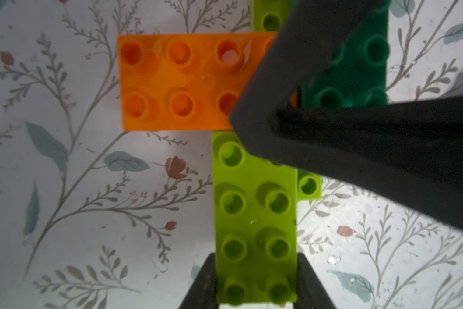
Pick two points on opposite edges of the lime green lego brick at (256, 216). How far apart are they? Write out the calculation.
Real size ≈ 2.9 cm
Edge pixels: (215, 218), (295, 216)
Apparent size = sqrt((295 - 215)^2 + (218 - 216)^2) = 80 px
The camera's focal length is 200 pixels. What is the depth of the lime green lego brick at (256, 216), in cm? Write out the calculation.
Depth = focal length * real size / apparent size = 200 * 2.9 / 80 = 7.2 cm
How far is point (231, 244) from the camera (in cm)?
7.4
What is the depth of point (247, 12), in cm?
10.2
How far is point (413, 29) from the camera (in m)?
0.107
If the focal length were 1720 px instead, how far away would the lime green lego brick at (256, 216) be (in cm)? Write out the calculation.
Depth = focal length * real size / apparent size = 1720 * 2.9 / 80 = 62.4 cm
